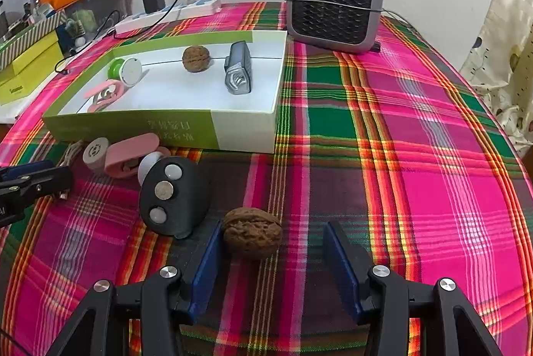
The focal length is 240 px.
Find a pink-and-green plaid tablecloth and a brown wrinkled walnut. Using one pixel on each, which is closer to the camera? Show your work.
Pink-and-green plaid tablecloth: at (408, 154), depth ≈ 15.9 cm
Brown wrinkled walnut: at (253, 233), depth ≈ 10.5 cm
Comparison: 10.5 < 15.9
Answer: brown wrinkled walnut
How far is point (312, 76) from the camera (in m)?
0.225
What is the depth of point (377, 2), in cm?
19.8
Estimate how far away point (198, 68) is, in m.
0.226
